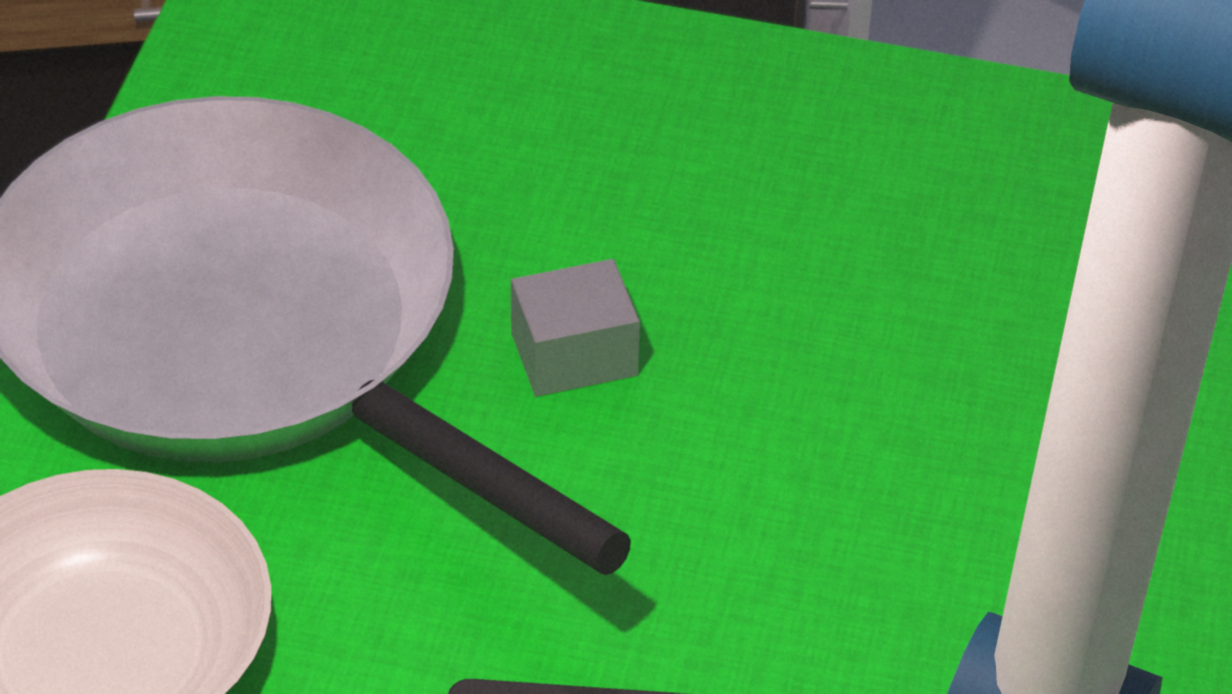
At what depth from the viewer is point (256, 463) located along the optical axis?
5.093 feet

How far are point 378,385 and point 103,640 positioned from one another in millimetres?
181

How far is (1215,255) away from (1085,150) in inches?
26.68

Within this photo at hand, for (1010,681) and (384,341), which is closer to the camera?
(1010,681)

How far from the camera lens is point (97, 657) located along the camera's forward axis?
1.465 meters

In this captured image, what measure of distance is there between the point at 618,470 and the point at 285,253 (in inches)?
8.84

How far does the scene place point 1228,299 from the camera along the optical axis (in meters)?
1.643

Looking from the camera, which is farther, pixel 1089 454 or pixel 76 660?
pixel 76 660

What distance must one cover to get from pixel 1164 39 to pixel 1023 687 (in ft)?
1.002

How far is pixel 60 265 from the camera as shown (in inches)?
64.41

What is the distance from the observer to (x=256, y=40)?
1764 millimetres

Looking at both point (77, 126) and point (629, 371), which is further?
point (77, 126)

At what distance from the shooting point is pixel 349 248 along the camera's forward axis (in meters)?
1.649

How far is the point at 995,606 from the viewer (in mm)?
1501

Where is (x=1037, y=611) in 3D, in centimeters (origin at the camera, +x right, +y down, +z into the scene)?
(15.5, 9.7, 116.3)

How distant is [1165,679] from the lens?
4.836 feet

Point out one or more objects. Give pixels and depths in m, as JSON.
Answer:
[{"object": "pan", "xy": [245, 294], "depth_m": 1.625}]

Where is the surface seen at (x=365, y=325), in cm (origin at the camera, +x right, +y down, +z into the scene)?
(-12.8, -1.1, 161.2)
